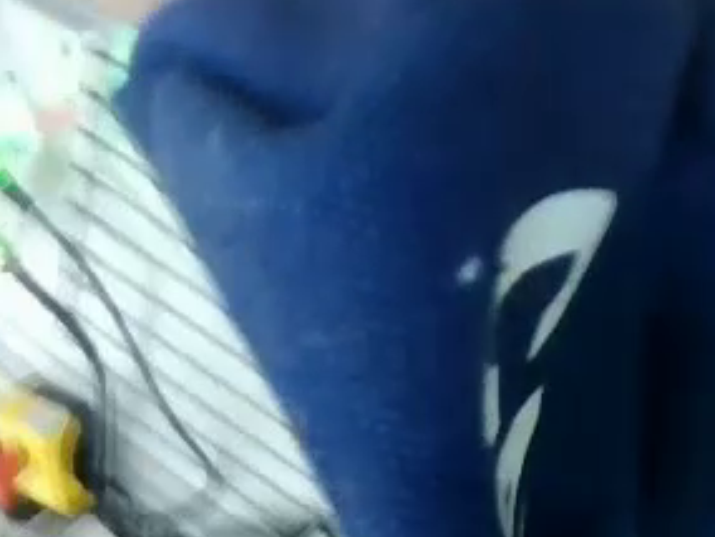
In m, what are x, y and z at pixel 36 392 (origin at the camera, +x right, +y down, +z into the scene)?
(-0.273, 0.100, 0.728)

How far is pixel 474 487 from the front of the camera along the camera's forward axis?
0.077 m

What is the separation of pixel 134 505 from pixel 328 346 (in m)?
0.702

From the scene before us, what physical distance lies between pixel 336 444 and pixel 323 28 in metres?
0.036

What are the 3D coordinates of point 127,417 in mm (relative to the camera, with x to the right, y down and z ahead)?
(-180, 113, 680)

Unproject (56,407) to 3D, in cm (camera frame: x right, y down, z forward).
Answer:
(-24.4, 10.8, 69.6)

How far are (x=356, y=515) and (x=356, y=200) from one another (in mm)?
29

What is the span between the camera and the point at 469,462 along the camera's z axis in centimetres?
7.6

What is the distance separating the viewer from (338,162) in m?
0.068

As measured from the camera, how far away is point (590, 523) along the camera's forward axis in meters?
0.129

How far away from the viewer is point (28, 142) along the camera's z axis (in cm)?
59.5

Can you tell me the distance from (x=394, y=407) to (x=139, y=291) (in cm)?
56.6

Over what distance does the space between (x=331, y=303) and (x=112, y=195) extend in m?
0.549

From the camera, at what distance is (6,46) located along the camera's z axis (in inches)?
22.90

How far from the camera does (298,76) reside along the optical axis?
7.4 cm

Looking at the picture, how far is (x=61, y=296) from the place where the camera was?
0.657 metres

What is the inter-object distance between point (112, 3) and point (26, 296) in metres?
0.391

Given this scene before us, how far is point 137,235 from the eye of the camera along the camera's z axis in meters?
0.597
